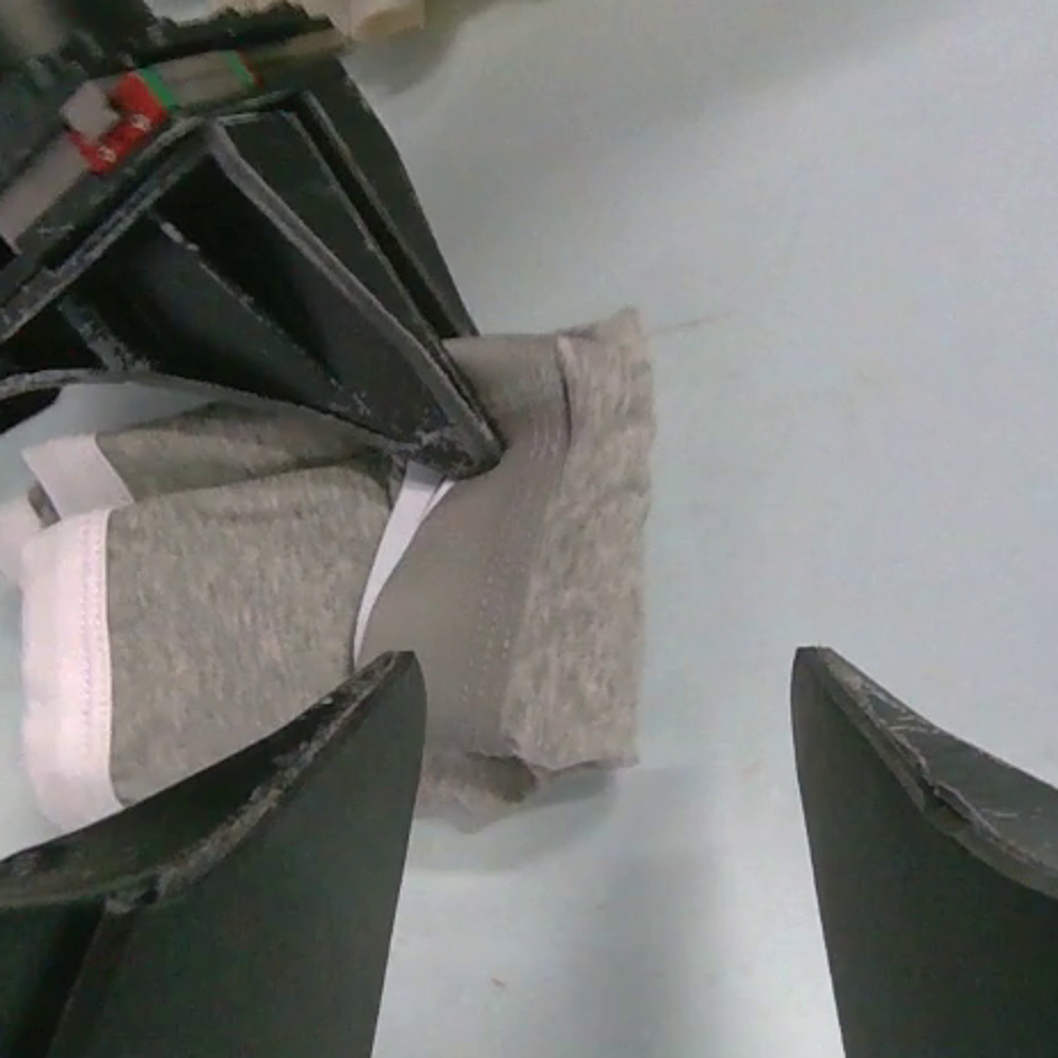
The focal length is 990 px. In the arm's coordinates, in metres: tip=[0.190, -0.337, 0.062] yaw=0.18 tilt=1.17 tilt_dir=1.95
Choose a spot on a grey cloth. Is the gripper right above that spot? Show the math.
Grey cloth: at (513, 599)
Going straight down, the gripper lands at: (721, 707)
Error right in the image ~ -0.034 m
Error up in the image ~ 0.020 m
Image right, in the arm's axes = (cos(yaw), sin(yaw)) = (cos(0.18), sin(0.18)) = (0.984, 0.179)
Image up, in the arm's axes = (-sin(yaw), cos(yaw)) = (-0.179, 0.984)
Move = error right * image right + error up * image up = -0.034 * (0.984, 0.179) + 0.020 * (-0.179, 0.984) = (-0.037, 0.014) m
Goal = tip + move = (0.190, -0.337) + (-0.037, 0.014) = (0.153, -0.323) m
Distance to move = sqrt((-0.037)**2 + 0.014**2) = 0.040 m
Lined up (within 0.02 m)? 0.040 >= 0.02, so no
